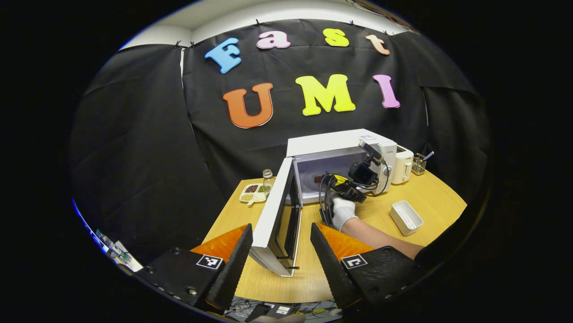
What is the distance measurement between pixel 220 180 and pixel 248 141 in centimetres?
36.5

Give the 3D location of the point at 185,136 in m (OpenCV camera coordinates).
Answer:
(-0.594, -0.185, 0.689)

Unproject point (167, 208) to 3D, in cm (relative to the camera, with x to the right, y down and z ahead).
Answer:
(-64.1, 27.8, 54.6)

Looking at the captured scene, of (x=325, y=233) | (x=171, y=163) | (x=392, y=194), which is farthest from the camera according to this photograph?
(x=171, y=163)

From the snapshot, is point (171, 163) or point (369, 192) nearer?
point (369, 192)

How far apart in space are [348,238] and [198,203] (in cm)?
89.8

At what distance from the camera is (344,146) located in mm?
440

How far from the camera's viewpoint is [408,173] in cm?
47.4

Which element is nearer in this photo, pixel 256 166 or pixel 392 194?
pixel 392 194

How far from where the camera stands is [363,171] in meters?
0.346

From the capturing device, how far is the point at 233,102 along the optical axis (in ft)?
2.436

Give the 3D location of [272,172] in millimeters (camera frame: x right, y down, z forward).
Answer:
(-76, 58, 890)

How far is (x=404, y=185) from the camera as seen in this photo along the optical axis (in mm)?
491

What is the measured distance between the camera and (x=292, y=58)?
66.0cm

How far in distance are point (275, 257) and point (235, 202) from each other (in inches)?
20.04

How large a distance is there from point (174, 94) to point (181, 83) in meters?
0.114

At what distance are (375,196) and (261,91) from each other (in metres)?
0.855

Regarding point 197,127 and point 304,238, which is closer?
point 304,238

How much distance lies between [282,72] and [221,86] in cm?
38.4

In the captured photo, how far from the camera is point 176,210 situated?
59.5 cm

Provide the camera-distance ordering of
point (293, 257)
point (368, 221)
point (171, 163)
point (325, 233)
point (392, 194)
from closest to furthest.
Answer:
point (325, 233) → point (293, 257) → point (368, 221) → point (392, 194) → point (171, 163)

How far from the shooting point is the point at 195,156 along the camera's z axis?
0.758 m

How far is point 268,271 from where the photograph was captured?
0.288 meters
